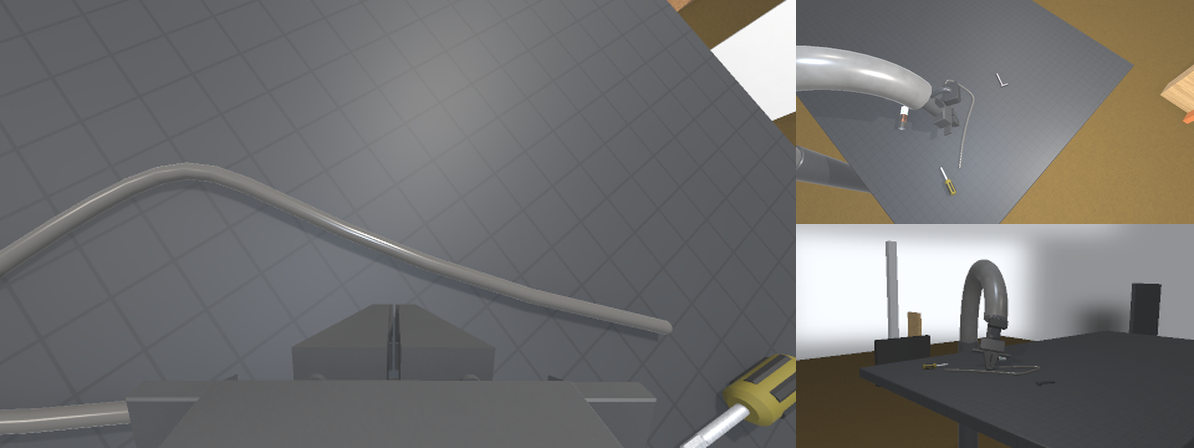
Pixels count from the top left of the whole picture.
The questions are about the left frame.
Estimate how far pixel column 245, row 219 lies from the screwdriver at column 754, row 398 in the physical scene. Use cm.
23.5

closer to camera: the screwdriver at column 754, row 398 or pixel column 746, row 49?
screwdriver at column 754, row 398

Please tell me the depth of pixel column 245, row 219 as seen from the camera. Use cm.
12.5

So how far away from us is pixel column 456, row 26 in this picture in cm?
16.8

